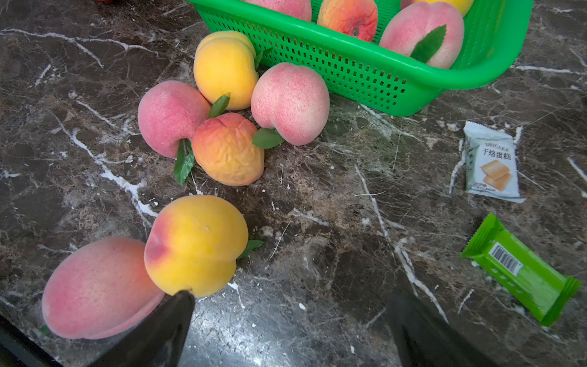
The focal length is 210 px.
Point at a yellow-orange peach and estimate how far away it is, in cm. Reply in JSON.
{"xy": [196, 245], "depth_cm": 15.4}
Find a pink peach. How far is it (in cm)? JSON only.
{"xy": [98, 286], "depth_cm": 15.3}
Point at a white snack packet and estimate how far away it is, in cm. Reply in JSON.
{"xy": [490, 162], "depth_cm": 22.3}
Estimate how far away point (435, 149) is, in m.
0.248
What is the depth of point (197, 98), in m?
0.220
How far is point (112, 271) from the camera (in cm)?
16.0
